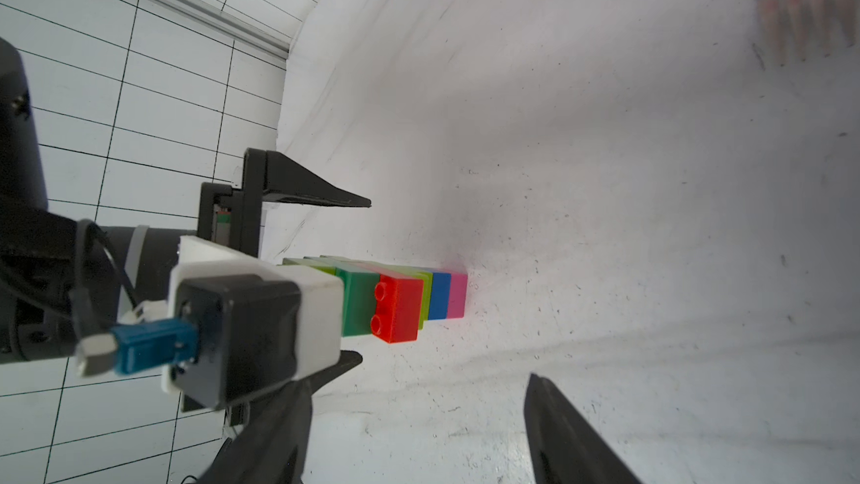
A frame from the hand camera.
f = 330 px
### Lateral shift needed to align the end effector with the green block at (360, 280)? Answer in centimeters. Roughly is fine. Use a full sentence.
Measured sideways from the fingers, the position of the green block at (360, 280) is 3 cm to the left.

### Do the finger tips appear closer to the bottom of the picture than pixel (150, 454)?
No.

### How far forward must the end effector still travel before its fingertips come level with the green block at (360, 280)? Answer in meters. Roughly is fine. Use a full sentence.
The approach-axis offset between the TCP and the green block at (360, 280) is 0.08 m.

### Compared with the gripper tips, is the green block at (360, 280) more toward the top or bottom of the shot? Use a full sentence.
The green block at (360, 280) is closer to the top edge than the gripper tips.

